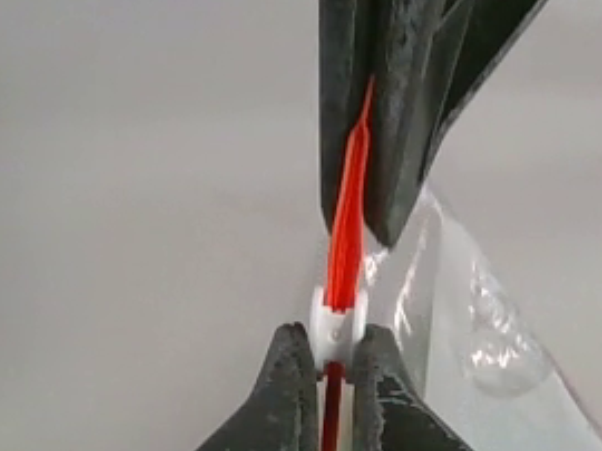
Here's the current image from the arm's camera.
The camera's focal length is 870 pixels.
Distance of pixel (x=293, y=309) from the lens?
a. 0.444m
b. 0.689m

a

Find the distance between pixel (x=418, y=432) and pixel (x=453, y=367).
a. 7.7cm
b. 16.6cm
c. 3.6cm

a

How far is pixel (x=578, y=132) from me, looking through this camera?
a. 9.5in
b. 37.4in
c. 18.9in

c

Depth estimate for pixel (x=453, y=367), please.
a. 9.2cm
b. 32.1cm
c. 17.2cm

c

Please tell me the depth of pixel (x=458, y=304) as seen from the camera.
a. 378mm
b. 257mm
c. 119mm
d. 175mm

d

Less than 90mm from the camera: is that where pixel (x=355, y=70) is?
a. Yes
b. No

b

